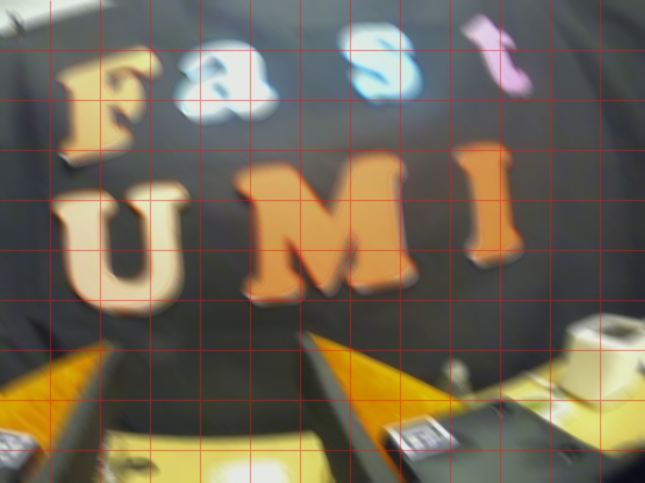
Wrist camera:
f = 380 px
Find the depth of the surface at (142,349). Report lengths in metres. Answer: Roughly 0.71 m from the viewpoint.
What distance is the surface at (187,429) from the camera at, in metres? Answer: Close to 0.74 m.
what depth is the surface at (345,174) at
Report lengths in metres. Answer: About 0.74 m.
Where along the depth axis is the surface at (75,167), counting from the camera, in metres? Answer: Estimated at 0.67 m.
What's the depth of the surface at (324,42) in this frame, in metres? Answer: Roughly 0.74 m.
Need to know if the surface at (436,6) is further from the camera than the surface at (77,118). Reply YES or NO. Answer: YES
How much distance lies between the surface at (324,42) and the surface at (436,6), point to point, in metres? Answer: Just about 0.37 m.
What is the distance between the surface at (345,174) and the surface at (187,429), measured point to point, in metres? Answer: About 0.73 m apart.
